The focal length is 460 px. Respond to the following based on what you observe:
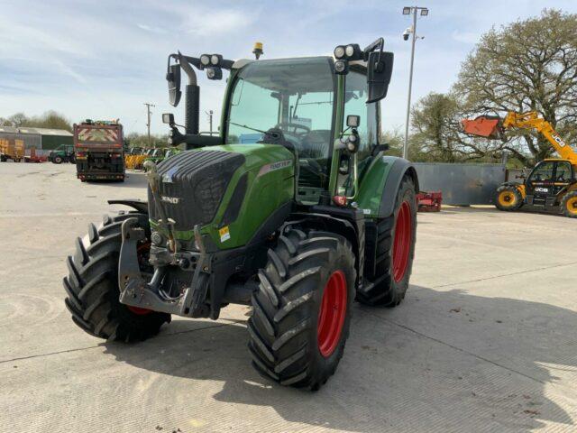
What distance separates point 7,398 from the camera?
2861 millimetres

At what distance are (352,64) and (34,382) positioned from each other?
3.54m

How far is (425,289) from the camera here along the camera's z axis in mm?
5957

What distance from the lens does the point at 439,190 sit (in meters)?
19.5

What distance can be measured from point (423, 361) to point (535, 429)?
102 centimetres

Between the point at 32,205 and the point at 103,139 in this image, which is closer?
the point at 32,205

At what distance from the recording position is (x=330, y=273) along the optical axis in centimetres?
304

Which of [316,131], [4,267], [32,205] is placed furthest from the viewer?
[32,205]

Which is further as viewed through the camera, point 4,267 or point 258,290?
point 4,267

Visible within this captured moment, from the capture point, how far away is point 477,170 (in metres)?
19.4

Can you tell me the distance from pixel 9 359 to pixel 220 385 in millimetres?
1614

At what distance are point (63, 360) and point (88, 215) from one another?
846cm

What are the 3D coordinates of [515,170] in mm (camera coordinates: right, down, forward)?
(10895, -2231, 22125)

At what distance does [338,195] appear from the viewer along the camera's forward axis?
13.6 ft

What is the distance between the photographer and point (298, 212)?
3.78 metres

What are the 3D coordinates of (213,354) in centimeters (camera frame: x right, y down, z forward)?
(-60, 109, 365)

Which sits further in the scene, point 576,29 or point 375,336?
point 576,29

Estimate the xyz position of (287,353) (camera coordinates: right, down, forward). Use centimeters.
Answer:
(-1, 84, 282)

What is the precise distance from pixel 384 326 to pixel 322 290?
1.81 meters

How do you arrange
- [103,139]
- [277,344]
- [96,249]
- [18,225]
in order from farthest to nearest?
1. [103,139]
2. [18,225]
3. [96,249]
4. [277,344]

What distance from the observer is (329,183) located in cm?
402

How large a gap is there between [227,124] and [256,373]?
2304 mm

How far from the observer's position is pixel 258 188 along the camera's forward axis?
3.28 m
